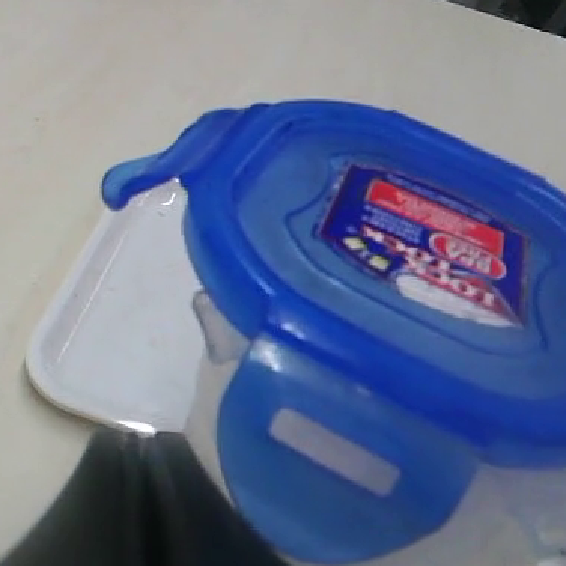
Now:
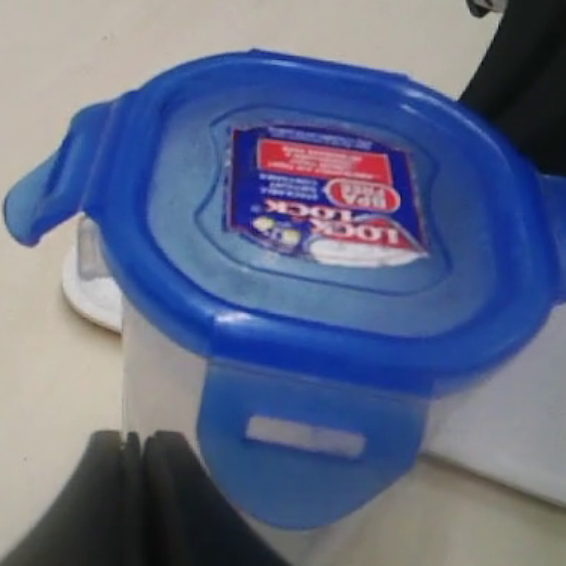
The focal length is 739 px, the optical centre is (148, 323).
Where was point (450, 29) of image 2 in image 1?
hidden
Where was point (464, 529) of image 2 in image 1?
out of view
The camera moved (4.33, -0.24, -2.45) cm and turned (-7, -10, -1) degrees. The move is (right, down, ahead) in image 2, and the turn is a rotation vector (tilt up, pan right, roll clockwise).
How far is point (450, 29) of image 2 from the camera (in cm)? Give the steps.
Same point in image 1: hidden, so can't triangulate
Depth ≈ 53.0 cm
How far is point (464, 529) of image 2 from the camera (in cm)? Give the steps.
Same point in image 1: out of view, so can't triangulate
Depth ≈ 28.8 cm
